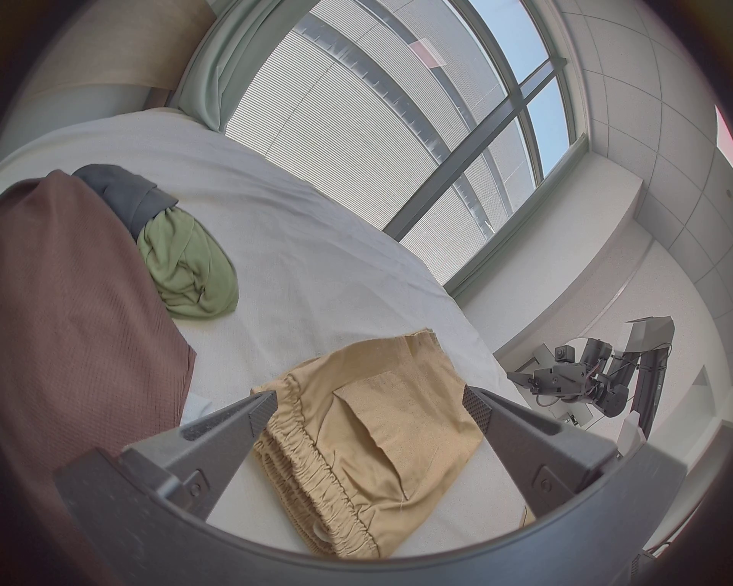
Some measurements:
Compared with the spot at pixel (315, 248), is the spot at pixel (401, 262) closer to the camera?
no
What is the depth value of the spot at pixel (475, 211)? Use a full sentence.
The spot at pixel (475, 211) appears at a camera distance of 155.2 centimetres.
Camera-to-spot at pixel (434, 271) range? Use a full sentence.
The spot at pixel (434, 271) is at a depth of 189.4 centimetres.
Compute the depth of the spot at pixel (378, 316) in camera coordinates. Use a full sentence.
Measured from the camera, the spot at pixel (378, 316) is 40.1 centimetres away.
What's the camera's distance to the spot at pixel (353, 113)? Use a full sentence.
The z-distance from the camera to the spot at pixel (353, 113) is 83.9 centimetres.
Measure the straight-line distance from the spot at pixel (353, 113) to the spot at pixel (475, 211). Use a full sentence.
The distance of the spot at pixel (353, 113) from the spot at pixel (475, 211) is about 128.6 centimetres.
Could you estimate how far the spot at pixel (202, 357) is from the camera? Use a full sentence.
The scene depth at the spot at pixel (202, 357) is 13.7 centimetres.
